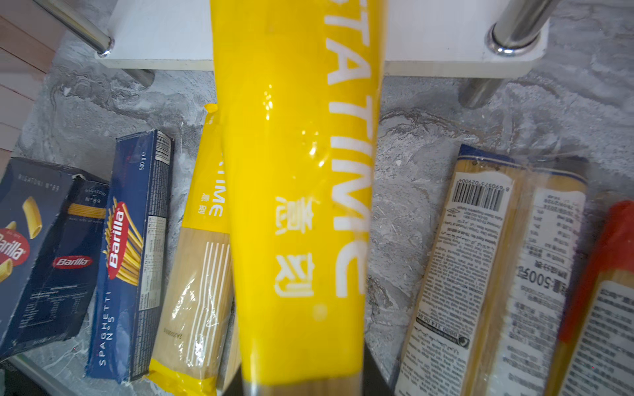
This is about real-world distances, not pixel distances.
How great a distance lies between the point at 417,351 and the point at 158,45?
406 millimetres

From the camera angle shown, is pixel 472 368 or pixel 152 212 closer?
pixel 472 368

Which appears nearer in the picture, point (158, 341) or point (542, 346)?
point (542, 346)

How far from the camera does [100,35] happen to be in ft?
0.96

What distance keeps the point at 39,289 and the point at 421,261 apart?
0.41 meters

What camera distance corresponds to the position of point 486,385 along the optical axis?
147 millimetres

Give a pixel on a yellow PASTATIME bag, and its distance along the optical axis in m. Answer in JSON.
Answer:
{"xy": [295, 205], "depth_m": 0.057}

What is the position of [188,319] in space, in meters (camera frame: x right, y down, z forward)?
(-0.114, 0.119, 0.223)

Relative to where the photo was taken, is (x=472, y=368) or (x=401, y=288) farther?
(x=401, y=288)

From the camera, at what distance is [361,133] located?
6.2 cm

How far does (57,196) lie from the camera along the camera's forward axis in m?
0.26

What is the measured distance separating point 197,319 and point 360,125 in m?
0.24

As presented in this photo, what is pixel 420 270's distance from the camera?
0.20m

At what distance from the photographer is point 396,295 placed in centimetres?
20.0

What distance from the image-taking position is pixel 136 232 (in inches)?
10.08

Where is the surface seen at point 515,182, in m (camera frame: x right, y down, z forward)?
(0.167, -0.008, 0.171)

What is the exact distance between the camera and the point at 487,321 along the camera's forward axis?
15.6 cm

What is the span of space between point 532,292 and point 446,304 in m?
0.05
